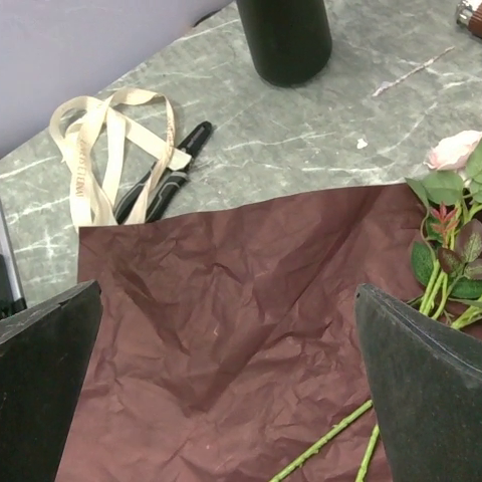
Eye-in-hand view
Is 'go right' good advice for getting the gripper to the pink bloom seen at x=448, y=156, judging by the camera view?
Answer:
yes
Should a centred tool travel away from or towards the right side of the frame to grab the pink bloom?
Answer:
towards
